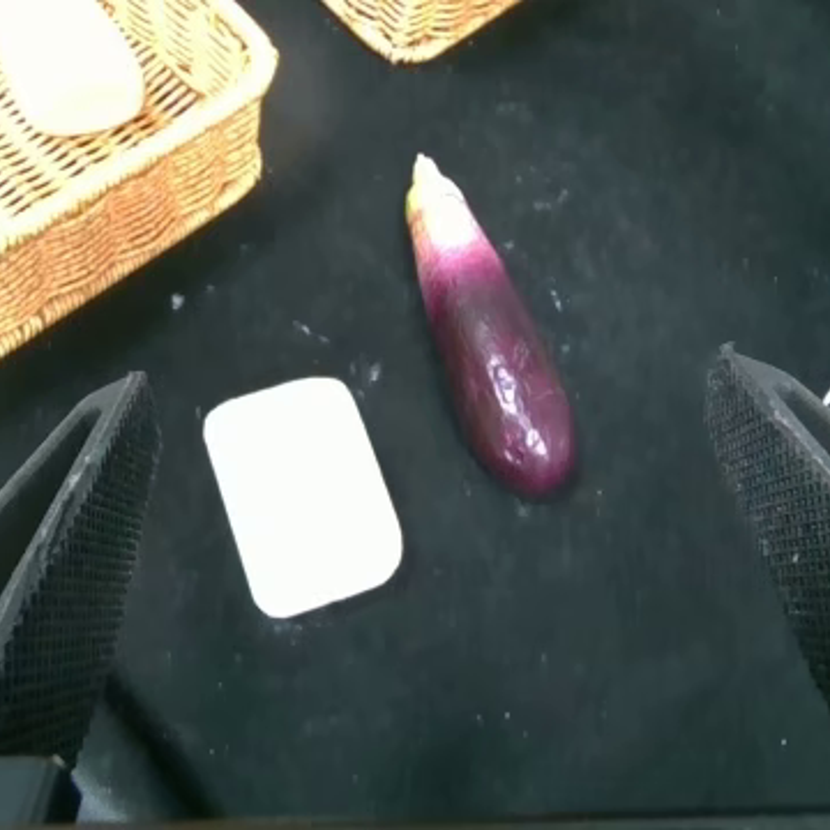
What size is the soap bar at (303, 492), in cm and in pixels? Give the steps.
True size: about 8.4 cm
Endpoints: (272, 391), (338, 600)
Size in pixels = sqrt((338 - 272)^2 + (600 - 391)^2) = 219 px
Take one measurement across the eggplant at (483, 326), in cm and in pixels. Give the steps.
True size: about 4.1 cm
Endpoints: (436, 345), (526, 309)
Size in pixels = sqrt((526 - 436)^2 + (345 - 309)^2) = 97 px
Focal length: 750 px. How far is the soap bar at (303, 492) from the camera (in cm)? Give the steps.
Distance = focal length * true size / size in pixels = 750 * 8.4 / 219 = 28.8 cm
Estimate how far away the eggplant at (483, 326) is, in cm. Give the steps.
Distance = focal length * true size / size in pixels = 750 * 4.1 / 97 = 31.7 cm
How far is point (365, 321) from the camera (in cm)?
33.6
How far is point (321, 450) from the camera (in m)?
0.287
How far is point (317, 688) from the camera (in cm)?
27.6
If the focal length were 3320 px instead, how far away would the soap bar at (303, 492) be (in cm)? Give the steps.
Distance = focal length * true size / size in pixels = 3320 * 8.4 / 219 = 127.3 cm
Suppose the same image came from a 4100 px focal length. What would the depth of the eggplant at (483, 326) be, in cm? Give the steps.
Distance = focal length * true size / size in pixels = 4100 * 4.1 / 97 = 173.3 cm
